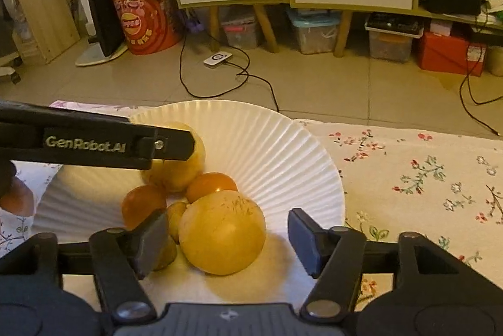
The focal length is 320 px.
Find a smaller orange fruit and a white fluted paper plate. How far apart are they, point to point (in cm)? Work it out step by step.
Smaller orange fruit: at (207, 183), depth ≈ 21.2 cm
White fluted paper plate: at (277, 163), depth ≈ 22.4 cm
Difference across the image ≈ 5.0 cm
Depth difference = 22.4 - 21.2 = 1.2 cm
Total distance = √(difference across the image² + depth difference²) = √(5.0² + 1.2²) = 5.1 cm
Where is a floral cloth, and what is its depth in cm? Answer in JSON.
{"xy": [498, 205], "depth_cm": 17.6}
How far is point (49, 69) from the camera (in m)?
1.44
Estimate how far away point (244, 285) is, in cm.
16.3
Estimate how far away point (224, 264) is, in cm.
16.6
